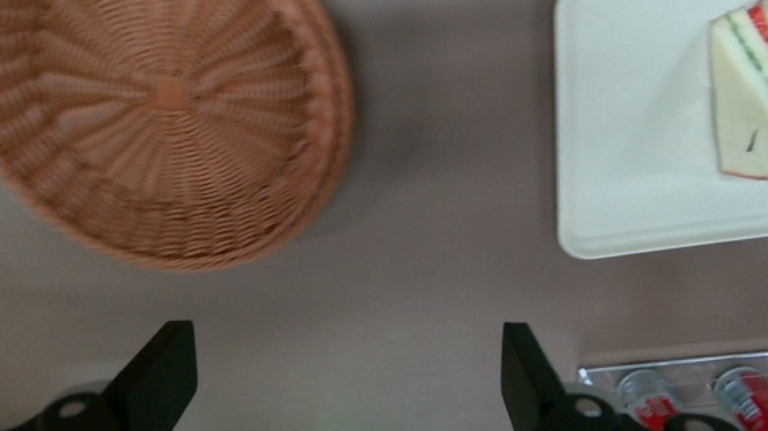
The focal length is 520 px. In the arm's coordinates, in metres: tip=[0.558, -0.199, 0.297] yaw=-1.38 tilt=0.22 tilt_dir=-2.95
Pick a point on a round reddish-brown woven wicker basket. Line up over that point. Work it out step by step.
Round reddish-brown woven wicker basket: at (156, 91)
Going straight down, the gripper lands at: (374, 91)
Offset right in the image ≈ -0.175 m
Offset up in the image ≈ 0.006 m
Image right, in the arm's axes = (cos(yaw), sin(yaw)) = (cos(-1.38), sin(-1.38)) = (0.190, -0.982)
Image up, in the arm's axes = (-sin(yaw), cos(yaw)) = (0.982, 0.190)
Move = offset right · image right + offset up · image up = -0.175 · (0.190, -0.982) + 0.006 · (0.982, 0.190) = (-0.027, 0.173) m
New position = tip + move = (0.558, -0.199) + (-0.027, 0.173) = (0.531, -0.026) m
Length of the move = √((-0.027)² + 0.173²) = 0.175 m
Lined up before the move (within 0.02 m)? 0.175 ≥ 0.02, so no
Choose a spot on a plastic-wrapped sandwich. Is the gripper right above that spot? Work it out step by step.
Plastic-wrapped sandwich: at (765, 67)
Going straight down, the gripper lands at: (374, 91)
Offset right in the image ≈ 0.301 m
Offset up in the image ≈ 0.024 m
Image right, in the arm's axes = (cos(yaw), sin(yaw)) = (cos(-1.38), sin(-1.38)) = (0.190, -0.982)
Image up, in the arm's axes = (-sin(yaw), cos(yaw)) = (0.982, 0.190)
Move = offset right · image right + offset up · image up = 0.301 · (0.190, -0.982) + 0.024 · (0.982, 0.190) = (0.081, -0.291) m
New position = tip + move = (0.558, -0.199) + (0.081, -0.291) = (0.639, -0.490) m
Length of the move = √(0.081² + (-0.291)²) = 0.302 m
Lined up (within 0.02 m)? 0.302 ≥ 0.02, so no
